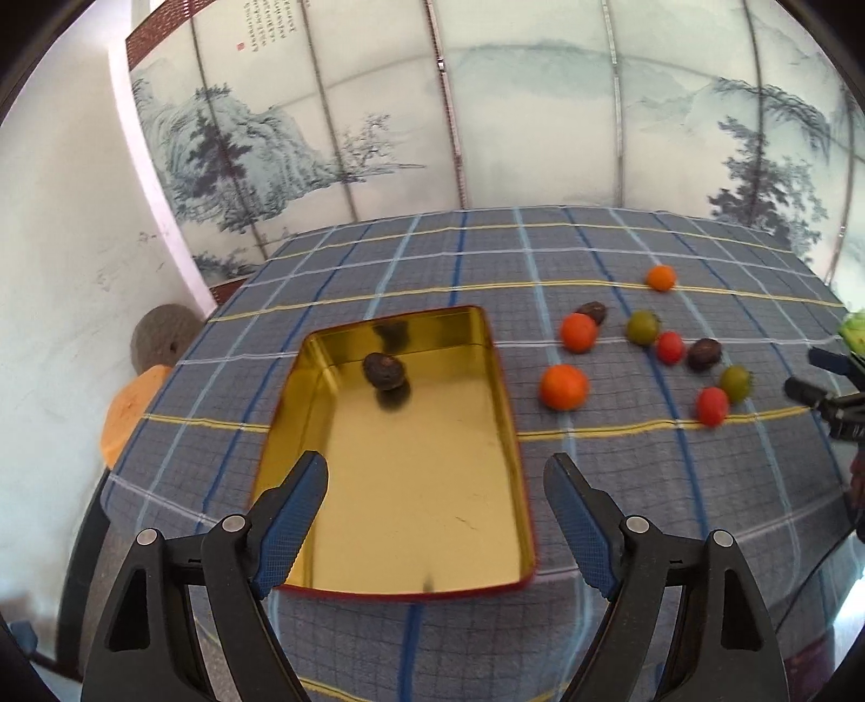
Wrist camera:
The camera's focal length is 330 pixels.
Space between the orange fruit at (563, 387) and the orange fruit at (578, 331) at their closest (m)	0.047 meters
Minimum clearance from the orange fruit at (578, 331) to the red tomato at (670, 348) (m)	0.065 meters
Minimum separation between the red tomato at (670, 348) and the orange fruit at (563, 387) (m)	0.095 meters
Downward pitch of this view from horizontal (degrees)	41°
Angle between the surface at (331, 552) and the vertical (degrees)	89°
